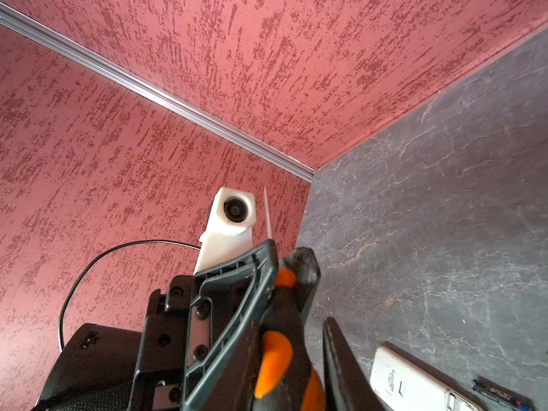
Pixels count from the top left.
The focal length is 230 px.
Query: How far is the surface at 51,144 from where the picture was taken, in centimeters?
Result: 61.9 cm
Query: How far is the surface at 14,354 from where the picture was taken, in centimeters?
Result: 53.5 cm
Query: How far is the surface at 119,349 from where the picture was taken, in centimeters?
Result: 18.1 cm
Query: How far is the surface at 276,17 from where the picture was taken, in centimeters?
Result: 39.9 cm
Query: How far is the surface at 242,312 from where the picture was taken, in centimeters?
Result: 10.7 cm
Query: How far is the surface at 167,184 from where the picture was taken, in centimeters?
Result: 69.7 cm
